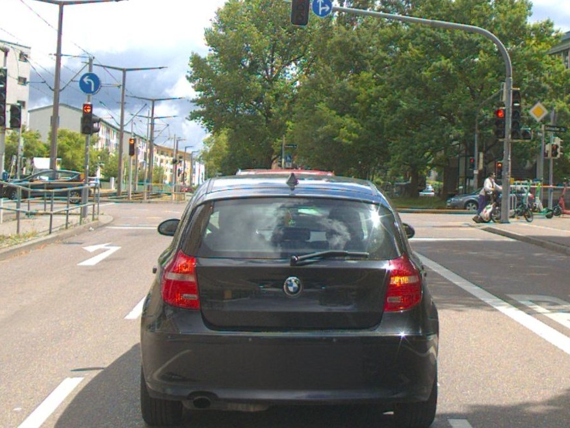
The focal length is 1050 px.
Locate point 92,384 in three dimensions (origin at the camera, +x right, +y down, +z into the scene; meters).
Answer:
(-1.33, 1.12, 7.35)

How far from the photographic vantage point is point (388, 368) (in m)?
5.46

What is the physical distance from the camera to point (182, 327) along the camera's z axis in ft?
18.2

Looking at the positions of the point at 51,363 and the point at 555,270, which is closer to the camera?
the point at 51,363

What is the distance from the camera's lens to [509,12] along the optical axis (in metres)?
60.6

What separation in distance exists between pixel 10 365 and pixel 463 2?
55.3 m

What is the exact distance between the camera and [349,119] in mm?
64035

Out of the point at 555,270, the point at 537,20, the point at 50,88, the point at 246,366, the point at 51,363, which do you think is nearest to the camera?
the point at 246,366

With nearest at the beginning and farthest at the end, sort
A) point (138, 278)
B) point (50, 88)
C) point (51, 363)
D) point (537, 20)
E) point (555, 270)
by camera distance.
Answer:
point (51, 363), point (138, 278), point (555, 270), point (50, 88), point (537, 20)

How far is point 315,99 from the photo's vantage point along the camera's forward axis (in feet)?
246

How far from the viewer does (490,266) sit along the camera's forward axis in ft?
55.2

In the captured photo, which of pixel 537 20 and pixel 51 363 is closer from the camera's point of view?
pixel 51 363

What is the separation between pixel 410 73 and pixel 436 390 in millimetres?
53815

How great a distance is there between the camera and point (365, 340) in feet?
18.0

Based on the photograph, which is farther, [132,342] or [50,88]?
[50,88]

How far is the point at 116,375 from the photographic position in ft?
25.1

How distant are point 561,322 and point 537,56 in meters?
48.4

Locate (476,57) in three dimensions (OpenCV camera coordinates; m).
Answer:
(11.75, -9.15, 63.76)

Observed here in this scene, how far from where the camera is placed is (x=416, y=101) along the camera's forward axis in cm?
5678

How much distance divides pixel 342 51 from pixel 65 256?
55.3 meters

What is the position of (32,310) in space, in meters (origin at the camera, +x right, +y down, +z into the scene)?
(-2.59, 0.94, 10.88)

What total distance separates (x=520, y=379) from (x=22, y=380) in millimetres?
3557

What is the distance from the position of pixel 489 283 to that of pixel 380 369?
29.9 feet
